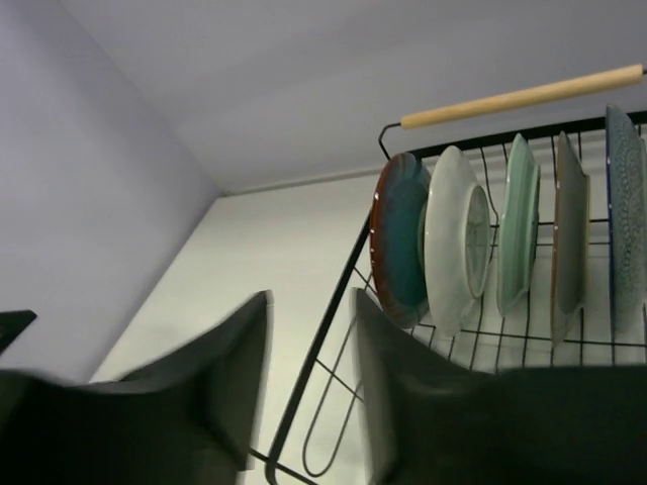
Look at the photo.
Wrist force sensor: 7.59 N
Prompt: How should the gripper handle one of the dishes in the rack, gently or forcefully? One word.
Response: Gently

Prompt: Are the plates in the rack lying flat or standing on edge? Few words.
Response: Standing on edge

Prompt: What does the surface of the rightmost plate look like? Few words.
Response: Fine, dense all-over pattern

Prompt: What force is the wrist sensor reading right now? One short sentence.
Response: The wrist force sensor reads 7.59 N.

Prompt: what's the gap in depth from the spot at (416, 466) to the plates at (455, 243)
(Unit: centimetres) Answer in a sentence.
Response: Relative to the spot at (416, 466), the plates at (455, 243) is further back by 30.6 cm.

